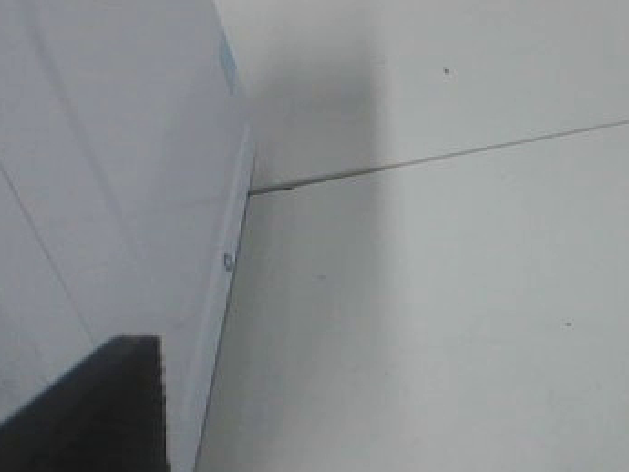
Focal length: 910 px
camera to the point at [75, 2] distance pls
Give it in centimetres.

The depth is 32.6 centimetres.

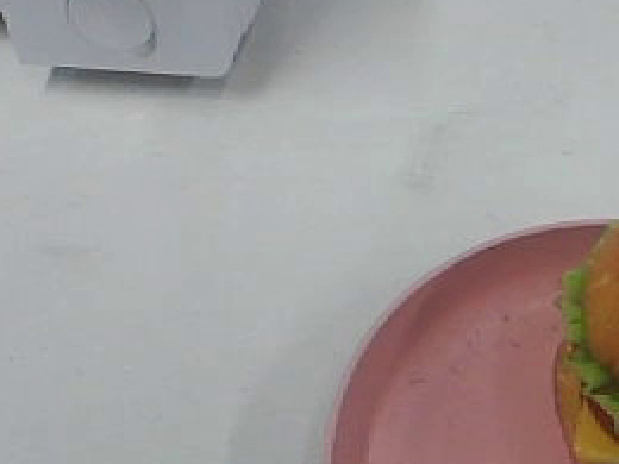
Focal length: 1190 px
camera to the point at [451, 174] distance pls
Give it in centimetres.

The depth is 51.1 centimetres.

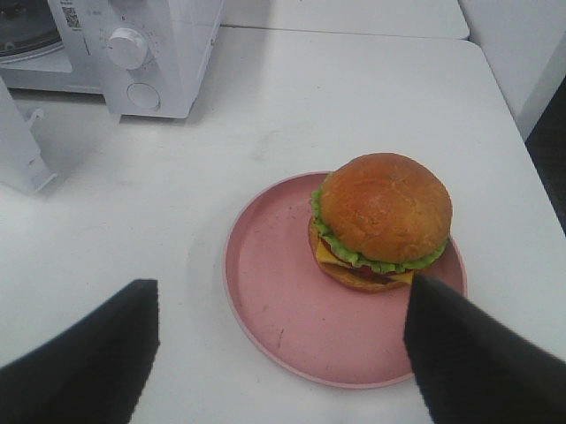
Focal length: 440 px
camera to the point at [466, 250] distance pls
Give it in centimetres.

The depth is 43.1 centimetres.

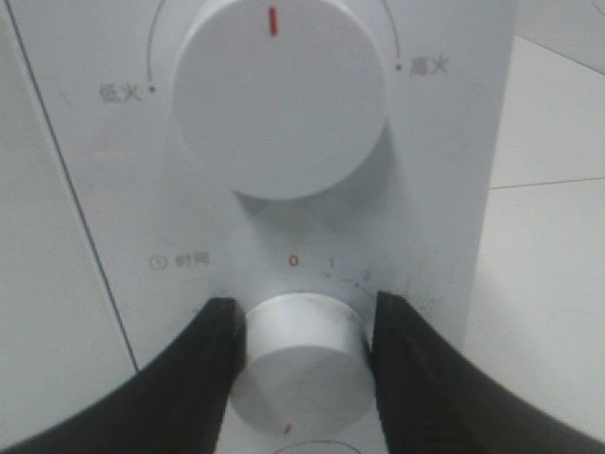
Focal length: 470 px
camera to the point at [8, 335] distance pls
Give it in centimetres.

The depth is 12.0 centimetres.

